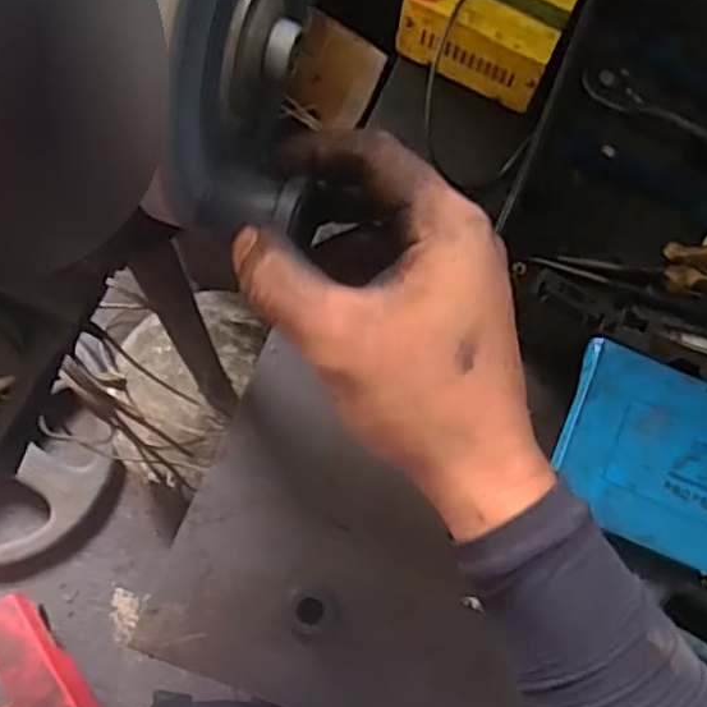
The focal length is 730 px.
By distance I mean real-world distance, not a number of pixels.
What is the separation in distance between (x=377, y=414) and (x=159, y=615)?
43.1 centimetres

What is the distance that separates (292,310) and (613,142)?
1.821 ft

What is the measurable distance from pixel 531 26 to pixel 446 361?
20.80 inches

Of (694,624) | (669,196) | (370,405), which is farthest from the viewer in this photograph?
(669,196)

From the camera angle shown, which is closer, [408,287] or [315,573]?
[408,287]

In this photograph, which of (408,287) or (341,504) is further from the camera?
(341,504)

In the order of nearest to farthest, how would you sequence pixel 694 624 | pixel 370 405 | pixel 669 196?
pixel 370 405
pixel 694 624
pixel 669 196

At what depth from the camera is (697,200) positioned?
71.2 centimetres

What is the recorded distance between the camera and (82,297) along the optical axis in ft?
1.32

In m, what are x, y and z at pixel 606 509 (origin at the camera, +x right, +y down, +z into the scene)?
(0.206, 0.128, 0.574)

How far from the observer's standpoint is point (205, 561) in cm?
62.9

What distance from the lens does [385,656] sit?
0.61 meters

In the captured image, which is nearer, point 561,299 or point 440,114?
point 561,299

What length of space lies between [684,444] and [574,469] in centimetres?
9.6

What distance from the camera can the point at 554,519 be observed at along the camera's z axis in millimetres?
273

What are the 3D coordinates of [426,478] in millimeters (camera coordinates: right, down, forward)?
(28, 49, 277)

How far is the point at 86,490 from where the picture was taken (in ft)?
4.48

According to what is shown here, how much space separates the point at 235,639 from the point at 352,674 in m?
0.11

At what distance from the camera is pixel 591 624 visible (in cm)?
27.0

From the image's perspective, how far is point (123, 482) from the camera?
1.39 meters

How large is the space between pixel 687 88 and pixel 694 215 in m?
0.12

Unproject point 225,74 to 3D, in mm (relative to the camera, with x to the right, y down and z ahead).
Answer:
(-43, -92, 278)

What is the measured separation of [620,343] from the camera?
2.015 ft
